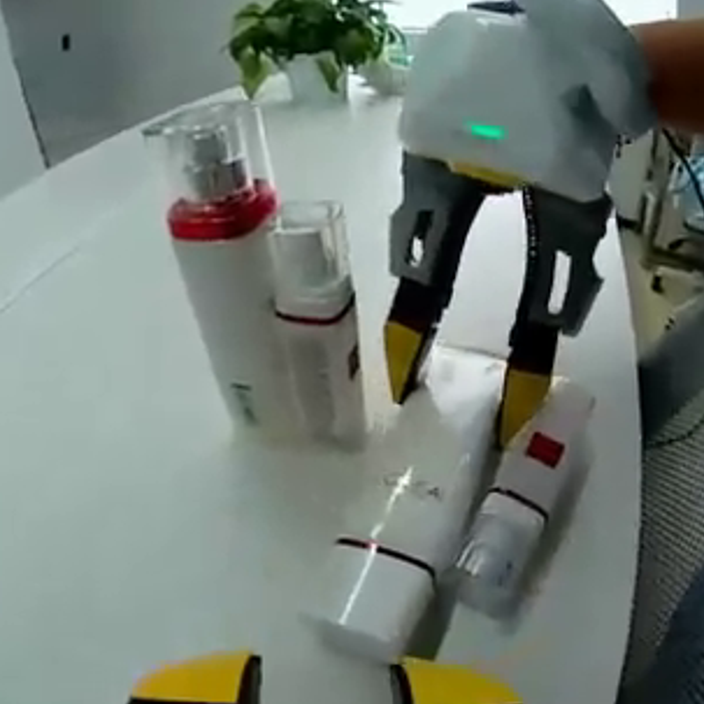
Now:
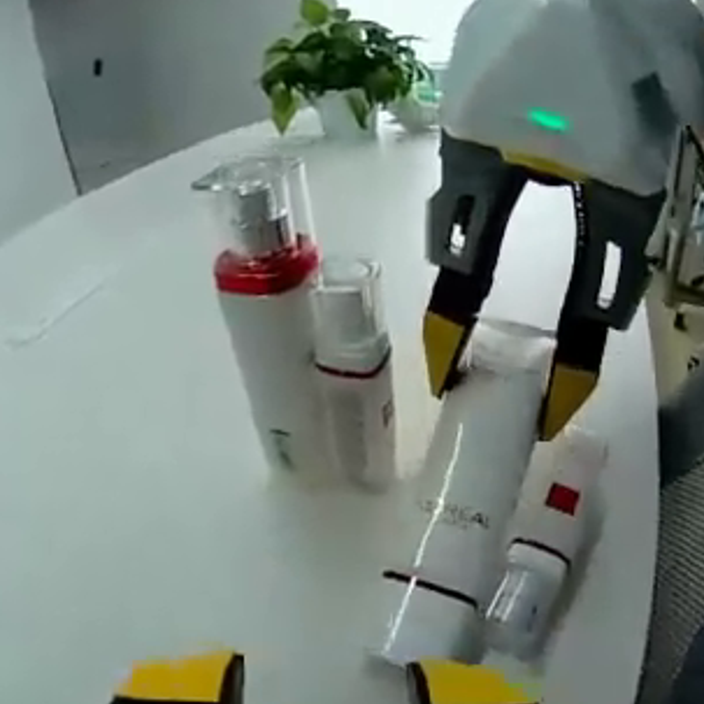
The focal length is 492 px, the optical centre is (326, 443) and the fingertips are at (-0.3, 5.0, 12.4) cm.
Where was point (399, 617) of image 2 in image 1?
[358, 588]
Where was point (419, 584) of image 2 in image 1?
[379, 551]
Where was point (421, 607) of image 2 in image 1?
[380, 576]
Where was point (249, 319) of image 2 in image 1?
[205, 267]
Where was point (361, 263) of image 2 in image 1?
[321, 205]
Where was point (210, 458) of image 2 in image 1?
[172, 421]
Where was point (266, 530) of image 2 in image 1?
[228, 490]
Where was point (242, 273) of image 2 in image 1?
[197, 218]
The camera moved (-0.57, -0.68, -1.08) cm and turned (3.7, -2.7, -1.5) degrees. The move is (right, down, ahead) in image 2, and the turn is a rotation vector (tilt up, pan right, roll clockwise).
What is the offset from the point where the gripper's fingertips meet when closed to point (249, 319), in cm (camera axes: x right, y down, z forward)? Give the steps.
In image 1: (205, 267)
Lens distortion: too large to triangulate
Depth ≈ 19.5 cm
Right of the camera = (x - centre x) · depth / focal length = (249 - 326) · 19.5 / 492 = -3.1 cm
Down from the camera = (y - centre y) · depth / focal length = (319 - 443) · 19.5 / 492 = -4.9 cm
From the fingertips = (right, down, depth) - fingertips = (-3.1, -4.9, 19.5) - (-0.3, 5.0, 12.4) = (-2.8, -9.9, 7.1) cm
If I closed now, would that point be between the fingertips? no
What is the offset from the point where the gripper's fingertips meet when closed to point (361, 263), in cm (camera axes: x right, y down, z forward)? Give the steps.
In image 1: (321, 205)
Lens distortion: too large to triangulate
Depth ≈ 18.7 cm
Right of the camera ≈ 1.4 cm
Down from the camera ≈ -7.2 cm
From the fingertips = (right, down, depth) - fingertips = (1.4, -7.2, 18.7) - (-0.3, 5.0, 12.4) = (1.7, -12.2, 6.3) cm
If I closed now, would that point be between the fingertips? no
